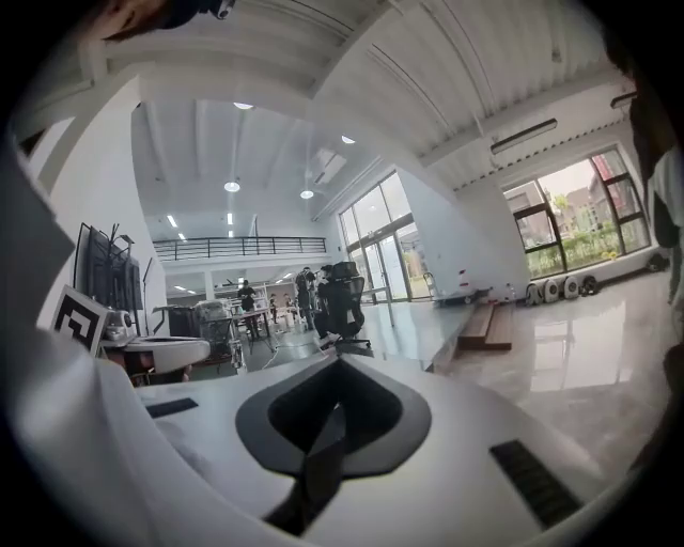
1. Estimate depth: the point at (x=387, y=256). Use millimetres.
4646mm
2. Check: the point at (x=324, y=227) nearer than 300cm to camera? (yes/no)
no
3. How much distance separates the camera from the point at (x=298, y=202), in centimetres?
560.1cm
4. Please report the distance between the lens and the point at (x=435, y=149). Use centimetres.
163.0cm
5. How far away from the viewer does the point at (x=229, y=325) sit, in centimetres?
191.2cm
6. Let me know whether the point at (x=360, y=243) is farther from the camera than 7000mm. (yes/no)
no
